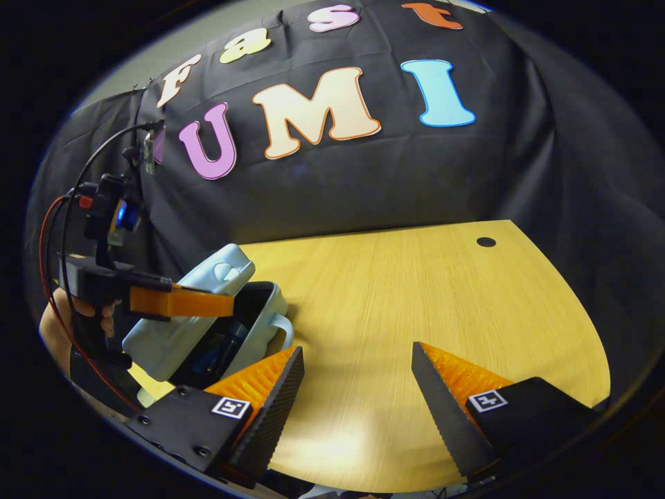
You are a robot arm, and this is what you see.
Depth check: which is nearer the camera, point [414, 308] or point [282, 277]? Tell me briefly. Going with point [414, 308].
If I'm looking through this camera, how far away is point [430, 141] in inches? No need to be exact. Tell me briefly. That's 22 in.
Compare the depth of point [489, 256] and point [456, 227]; which is closer to the camera? Tell me briefly. The nearer one is point [489, 256].
Give the depth of point [372, 99] relative to the camera. Use inches. No need to be exact. Tell me briefly. Its depth is about 21 in.
How much is the distance from point [430, 141] to point [456, 227] in inches? No need to be exact. Tell me briefly. Just about 13 in.
please estimate depth for point [283, 337]
Use inches. No need to be exact. Tell me briefly. About 16 in from the camera.
Next, the distance between point [489, 256] and point [372, 99]. Use inches. No need to be exact. Tell me briefly. Looks like 25 in.
